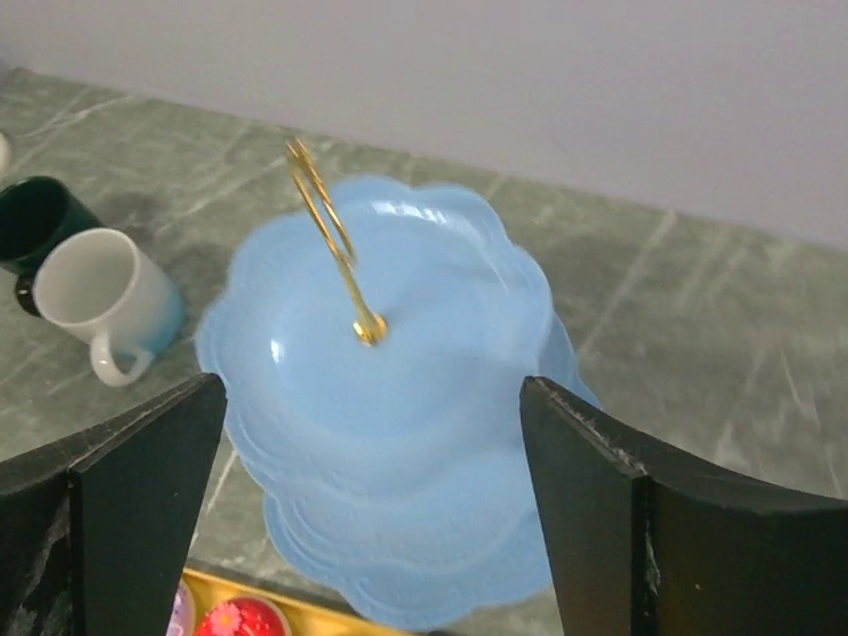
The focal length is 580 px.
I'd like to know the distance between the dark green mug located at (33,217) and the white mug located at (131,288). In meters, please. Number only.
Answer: 0.176
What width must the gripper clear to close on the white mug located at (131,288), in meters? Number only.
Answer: 0.080
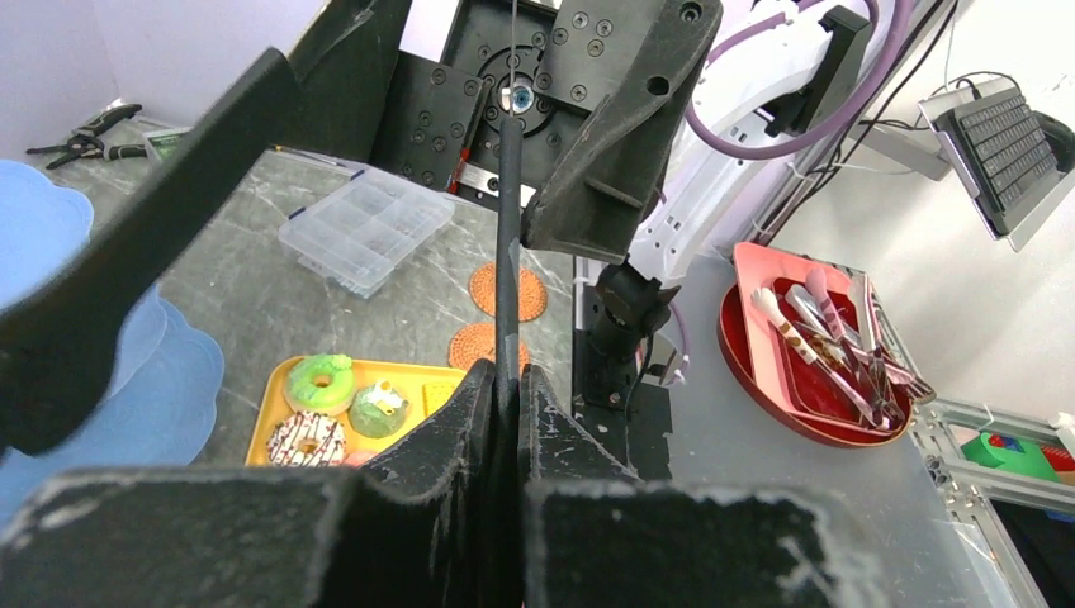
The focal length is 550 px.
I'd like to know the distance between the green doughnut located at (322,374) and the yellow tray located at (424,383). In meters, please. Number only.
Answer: 0.108
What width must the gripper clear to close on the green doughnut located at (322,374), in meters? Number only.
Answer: 0.063
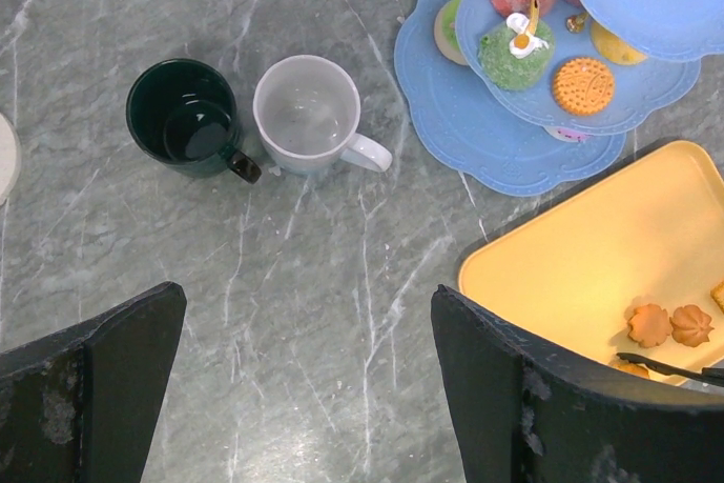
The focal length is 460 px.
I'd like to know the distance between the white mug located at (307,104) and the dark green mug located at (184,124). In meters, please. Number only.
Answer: 0.122
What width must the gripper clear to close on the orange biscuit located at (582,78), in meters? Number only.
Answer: 0.049
